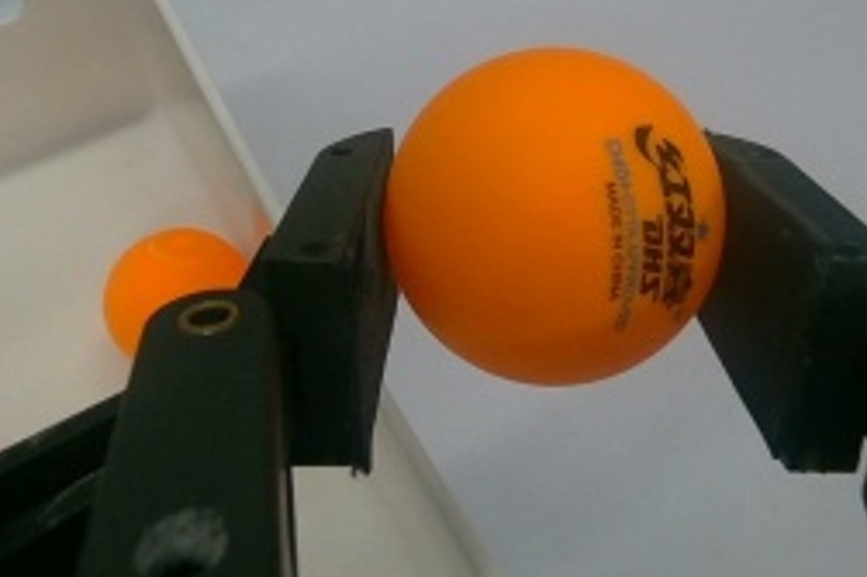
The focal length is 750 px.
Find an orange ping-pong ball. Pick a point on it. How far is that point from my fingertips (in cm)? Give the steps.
Where the fingertips would meet: at (533, 196), depth ≈ 11.2 cm
Orange ping-pong ball: at (547, 215), depth ≈ 8.2 cm
Ahead = object depth - fingertip depth = 8.2 - 11.2 = -3.0 cm
Right of the fingertips ≈ -0.1 cm
Down from the fingertips ≈ 0.2 cm
Straight-line distance = √(ahead² + right² + down²) = √((-3.0)² + (-0.1)² + 0.2²) = 3.0 cm
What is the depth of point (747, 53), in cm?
31.1
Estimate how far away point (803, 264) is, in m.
0.08
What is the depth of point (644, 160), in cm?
8.6
